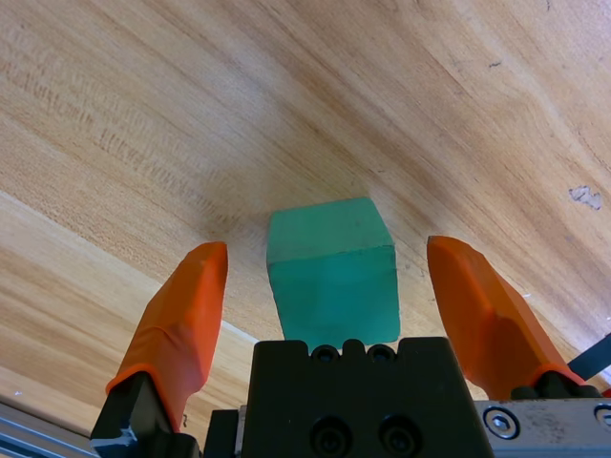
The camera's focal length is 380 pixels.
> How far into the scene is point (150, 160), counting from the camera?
about 14.2 centimeters
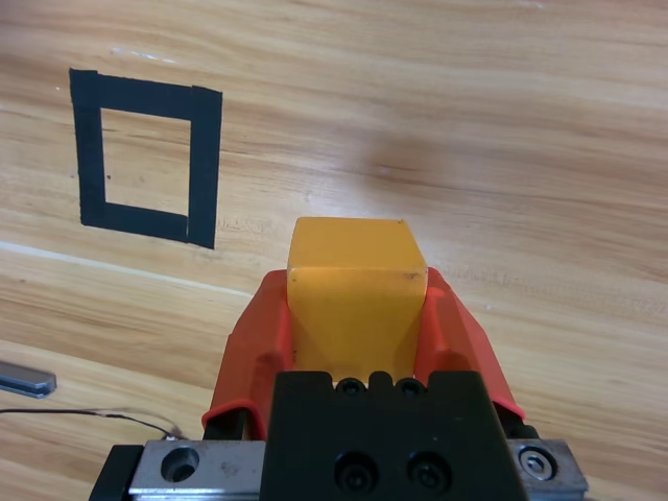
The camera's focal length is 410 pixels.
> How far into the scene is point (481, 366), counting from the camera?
about 9.7 centimeters
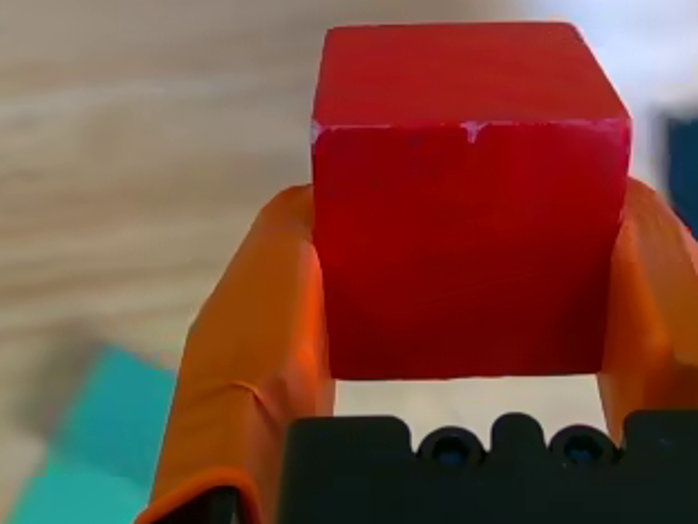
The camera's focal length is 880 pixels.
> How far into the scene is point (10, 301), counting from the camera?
about 23.9 centimeters
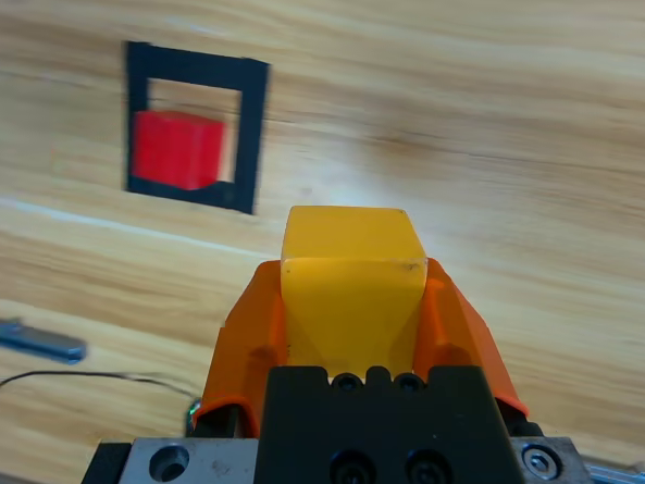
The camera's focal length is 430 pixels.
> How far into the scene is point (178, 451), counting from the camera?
about 7.9 centimeters
